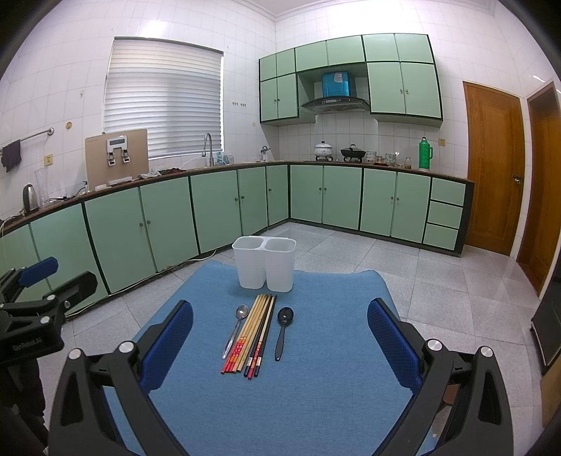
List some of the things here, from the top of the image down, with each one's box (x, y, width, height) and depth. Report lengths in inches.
black range hood: [302, 95, 68, 19]; 81.9 in
green thermos: [419, 137, 14, 33]; 64.1 in
white cooking pot: [315, 141, 18, 16]; 96.9 in
wooden chopstick: [248, 295, 29, 84]; 13.7 in
wooden chopstick: [234, 295, 38, 77]; 12.8 in
wooden chopstick: [226, 295, 41, 78]; 14.8 in
silver metal spoon: [222, 304, 27, 55]; 18.1 in
black spoon: [275, 307, 19, 54]; 17.3 in

